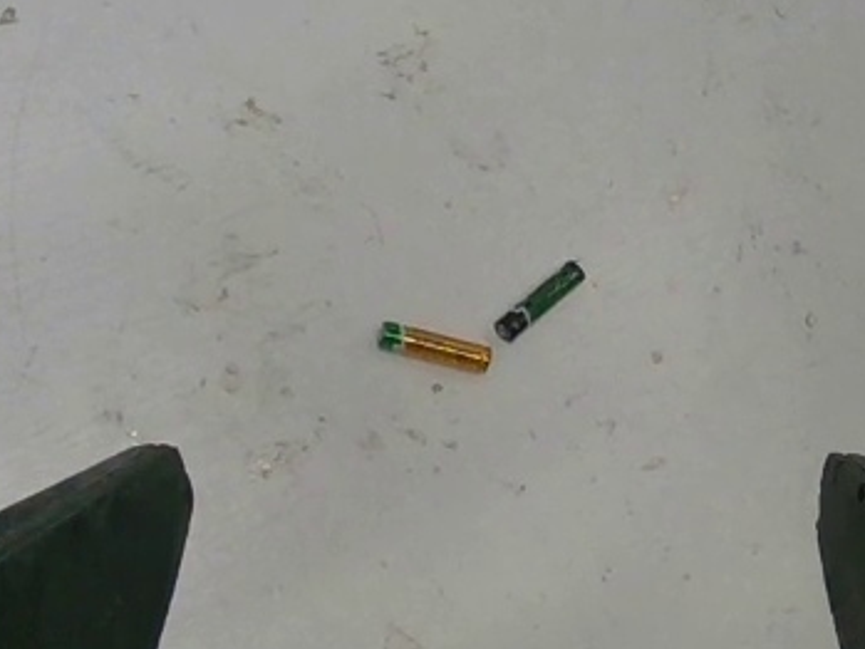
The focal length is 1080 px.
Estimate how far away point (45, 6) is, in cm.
40.4
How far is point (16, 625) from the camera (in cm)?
10.1
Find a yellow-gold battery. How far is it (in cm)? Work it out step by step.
Pixel: (407, 340)
Edges: (380, 334), (490, 362)
Apparent size = sqrt((490 - 380)^2 + (362 - 334)^2) = 114 px
Physical size: about 4.4 cm
Depth = focal length * physical size / apparent size = 1080 * 4.4 / 114 = 41.7 cm
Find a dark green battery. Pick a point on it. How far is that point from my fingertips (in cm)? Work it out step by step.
Where the fingertips would meet: at (499, 469), depth: about 14.9 cm
Dark green battery: at (516, 320), depth: about 42.3 cm
Forward = object depth - fingertip depth = 42.3 - 14.9 = 27.4 cm
Right of the fingertips: about -0.3 cm
Down from the fingertips: about -2.7 cm
Total distance = sqrt(forward^2 + right^2 + down^2) = sqrt(27.4^2 + (-0.3)^2 + (-2.7)^2) = 27.5 cm
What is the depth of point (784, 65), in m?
0.508
